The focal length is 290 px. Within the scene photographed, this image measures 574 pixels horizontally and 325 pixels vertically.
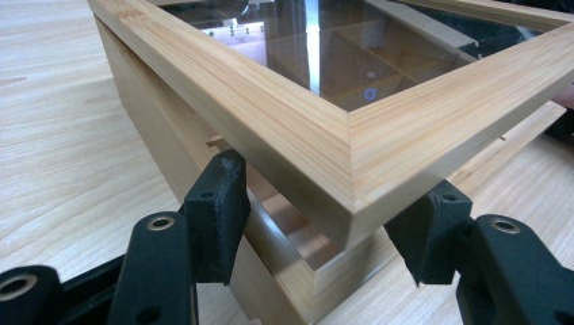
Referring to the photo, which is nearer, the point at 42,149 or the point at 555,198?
the point at 42,149

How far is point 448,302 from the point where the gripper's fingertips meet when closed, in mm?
125

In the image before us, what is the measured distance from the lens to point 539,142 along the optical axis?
292 millimetres

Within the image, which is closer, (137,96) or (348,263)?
(348,263)

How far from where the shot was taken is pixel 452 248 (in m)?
0.073

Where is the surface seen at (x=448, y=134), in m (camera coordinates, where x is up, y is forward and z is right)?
(0.007, 0.072, 0.040)

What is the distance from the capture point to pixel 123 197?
18.7 centimetres

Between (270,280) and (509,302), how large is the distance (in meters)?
0.059

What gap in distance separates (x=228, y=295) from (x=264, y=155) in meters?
0.115

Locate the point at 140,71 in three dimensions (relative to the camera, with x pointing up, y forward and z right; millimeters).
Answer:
(53, 169, -85)

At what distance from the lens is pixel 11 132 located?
0.688 ft

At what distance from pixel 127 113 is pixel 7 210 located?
0.100 metres

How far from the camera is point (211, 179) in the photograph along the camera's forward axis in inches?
3.14

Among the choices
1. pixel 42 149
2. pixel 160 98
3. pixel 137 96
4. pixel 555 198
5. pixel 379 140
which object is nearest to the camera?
pixel 379 140

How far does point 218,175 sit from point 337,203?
39mm

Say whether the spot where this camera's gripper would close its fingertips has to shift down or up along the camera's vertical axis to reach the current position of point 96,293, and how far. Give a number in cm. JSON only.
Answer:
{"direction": "down", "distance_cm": 2.0}

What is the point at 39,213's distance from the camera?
0.564 ft

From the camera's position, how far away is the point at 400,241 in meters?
0.085

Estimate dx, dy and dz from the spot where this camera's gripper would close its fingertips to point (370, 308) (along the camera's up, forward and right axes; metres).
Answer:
(-0.072, 0.047, 0.036)

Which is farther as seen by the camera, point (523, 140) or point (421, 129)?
point (523, 140)

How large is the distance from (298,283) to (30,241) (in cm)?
16.4

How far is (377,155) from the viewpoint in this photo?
0.065 m

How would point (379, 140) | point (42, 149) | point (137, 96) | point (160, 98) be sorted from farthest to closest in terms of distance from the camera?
point (42, 149) → point (137, 96) → point (160, 98) → point (379, 140)

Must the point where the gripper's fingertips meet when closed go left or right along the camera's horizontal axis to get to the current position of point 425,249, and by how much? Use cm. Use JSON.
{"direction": "right", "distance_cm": 2.5}

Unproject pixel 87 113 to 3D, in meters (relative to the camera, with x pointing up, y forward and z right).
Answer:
(0.040, 0.232, -0.159)

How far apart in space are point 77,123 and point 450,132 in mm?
252

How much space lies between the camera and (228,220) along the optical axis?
3.06 inches
